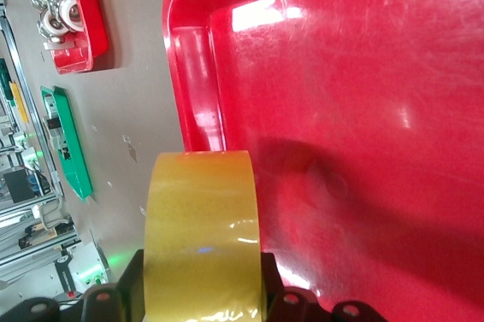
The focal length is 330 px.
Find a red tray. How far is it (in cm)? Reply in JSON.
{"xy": [340, 61], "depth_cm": 16.8}
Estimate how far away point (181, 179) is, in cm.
16.0
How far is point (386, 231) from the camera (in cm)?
17.5
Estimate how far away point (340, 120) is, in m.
0.179
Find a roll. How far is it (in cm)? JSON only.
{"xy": [202, 246], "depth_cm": 14.2}
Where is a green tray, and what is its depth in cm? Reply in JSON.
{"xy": [74, 166], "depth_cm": 92.4}
